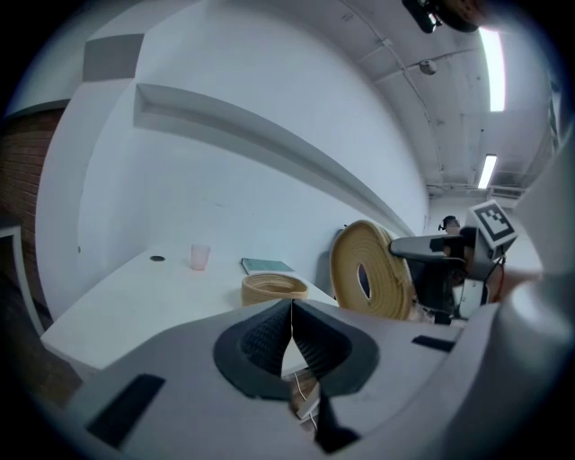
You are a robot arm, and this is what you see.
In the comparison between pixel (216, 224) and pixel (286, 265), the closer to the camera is pixel (216, 224).
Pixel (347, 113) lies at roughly 82.9 cm from the camera.
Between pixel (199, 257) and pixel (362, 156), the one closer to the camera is pixel (199, 257).
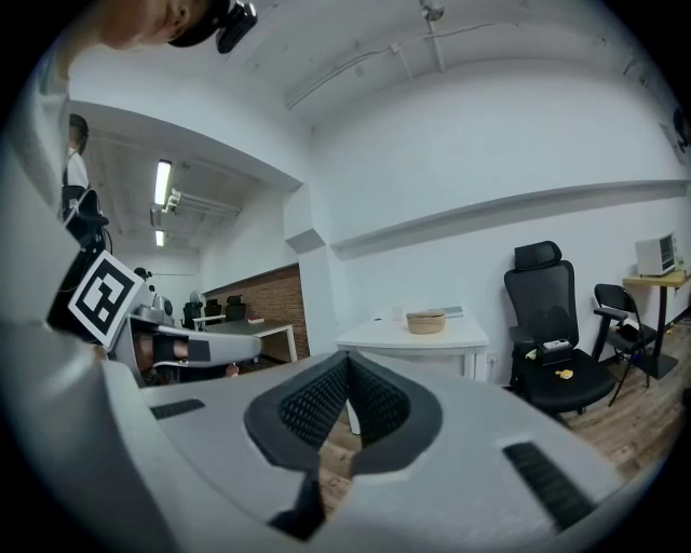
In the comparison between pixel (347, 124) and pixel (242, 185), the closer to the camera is pixel (347, 124).
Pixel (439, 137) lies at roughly 101.0 cm from the camera.
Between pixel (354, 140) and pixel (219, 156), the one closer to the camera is pixel (219, 156).
